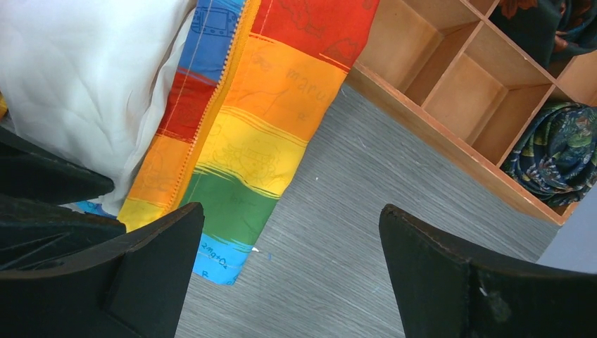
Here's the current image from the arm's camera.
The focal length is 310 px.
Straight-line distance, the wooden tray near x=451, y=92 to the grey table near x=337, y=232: 16.9 cm.
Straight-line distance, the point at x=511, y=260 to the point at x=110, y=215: 27.1 cm.
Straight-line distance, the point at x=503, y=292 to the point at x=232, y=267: 23.7 cm.
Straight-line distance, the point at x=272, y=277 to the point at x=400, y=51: 23.9 cm.
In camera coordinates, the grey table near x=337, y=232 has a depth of 29.2 cm.
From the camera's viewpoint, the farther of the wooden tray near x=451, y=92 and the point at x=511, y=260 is the wooden tray near x=451, y=92.
